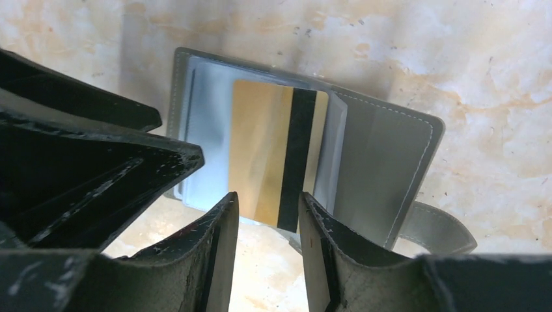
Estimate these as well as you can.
### distance camera the grey snap strap located at 431,229
Report lengths in centimetres. Number only.
17.3

### What lateral correction lines the TCP up with the grey snap strap located at 431,229 in centimetres?
right: 10.0

